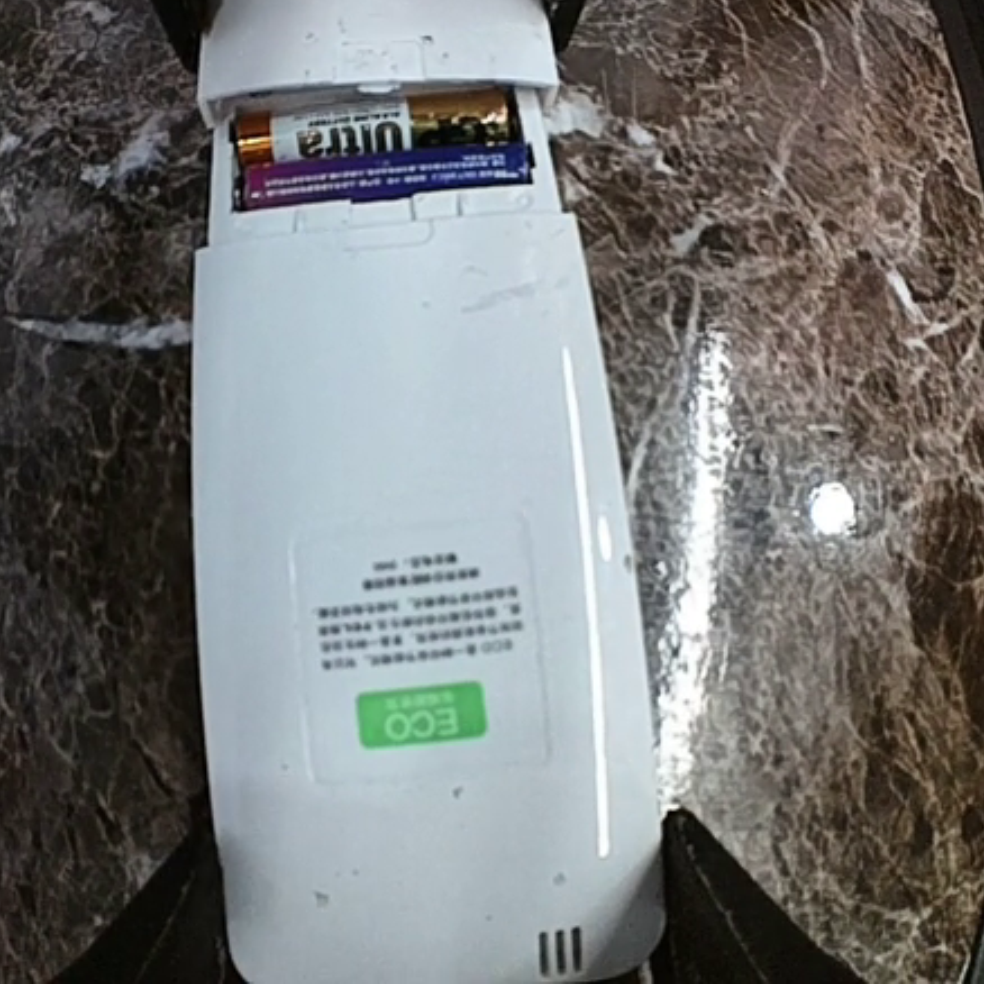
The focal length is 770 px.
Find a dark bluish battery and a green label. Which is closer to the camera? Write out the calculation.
Dark bluish battery: pixel (383, 176), depth: about 10.7 cm
Green label: pixel (445, 713), depth: about 8.5 cm
Depths: 8.5 < 10.7
Answer: green label
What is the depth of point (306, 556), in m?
0.090
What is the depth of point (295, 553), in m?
0.090
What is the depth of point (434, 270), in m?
0.100
